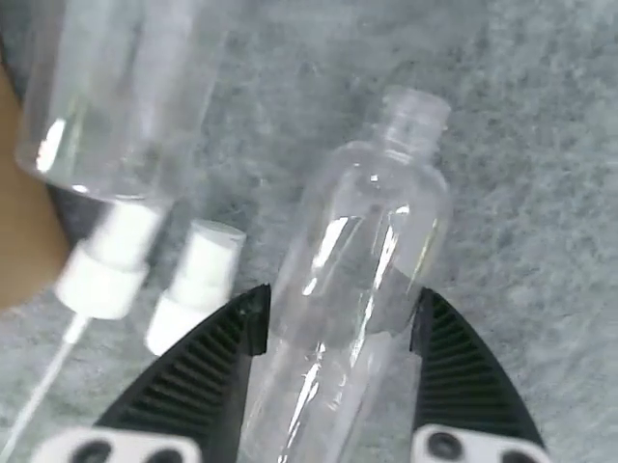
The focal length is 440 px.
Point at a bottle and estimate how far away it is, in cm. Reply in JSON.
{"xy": [123, 74], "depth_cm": 13.0}
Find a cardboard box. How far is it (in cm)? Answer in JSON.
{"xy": [33, 240], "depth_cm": 13.7}
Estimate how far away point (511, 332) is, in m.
0.15
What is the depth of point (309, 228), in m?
0.14
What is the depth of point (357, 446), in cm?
16.6
